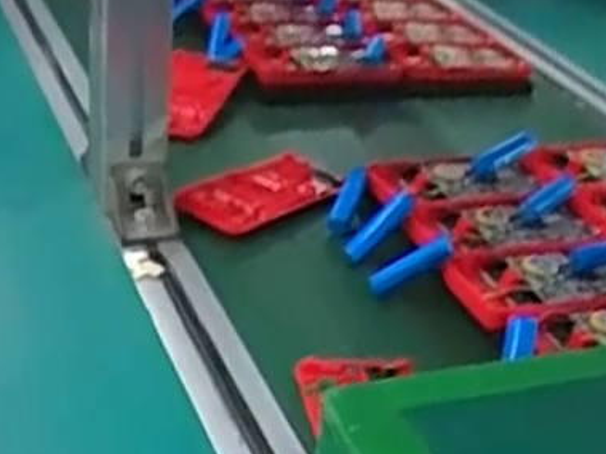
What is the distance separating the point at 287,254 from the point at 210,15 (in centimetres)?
29.8

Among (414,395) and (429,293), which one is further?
(429,293)

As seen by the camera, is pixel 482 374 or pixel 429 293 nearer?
pixel 482 374

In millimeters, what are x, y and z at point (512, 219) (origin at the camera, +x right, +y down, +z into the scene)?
(128, -4, 697)

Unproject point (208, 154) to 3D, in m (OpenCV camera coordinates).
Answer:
(-0.064, -0.049, 0.790)

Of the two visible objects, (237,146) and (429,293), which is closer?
(429,293)

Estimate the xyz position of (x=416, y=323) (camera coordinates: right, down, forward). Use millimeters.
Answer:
(63, 53, 631)

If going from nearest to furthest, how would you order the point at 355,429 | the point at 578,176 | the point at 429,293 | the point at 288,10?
the point at 355,429, the point at 429,293, the point at 578,176, the point at 288,10

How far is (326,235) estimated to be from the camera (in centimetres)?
69.2

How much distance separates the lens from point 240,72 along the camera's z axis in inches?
33.92

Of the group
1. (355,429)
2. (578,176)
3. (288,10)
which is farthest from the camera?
(288,10)

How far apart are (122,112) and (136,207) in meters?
0.056

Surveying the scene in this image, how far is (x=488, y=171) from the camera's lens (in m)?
0.745

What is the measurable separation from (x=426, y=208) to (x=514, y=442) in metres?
0.308

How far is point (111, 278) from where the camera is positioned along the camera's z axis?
875 millimetres

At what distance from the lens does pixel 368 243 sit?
26.39 inches

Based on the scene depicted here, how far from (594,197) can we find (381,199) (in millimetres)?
140

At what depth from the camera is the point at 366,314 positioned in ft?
2.061

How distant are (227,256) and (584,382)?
12.28 inches

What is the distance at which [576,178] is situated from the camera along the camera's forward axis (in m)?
0.752

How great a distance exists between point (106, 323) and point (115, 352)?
0.035 m

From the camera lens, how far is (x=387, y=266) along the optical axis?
25.10 inches

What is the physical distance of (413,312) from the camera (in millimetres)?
633
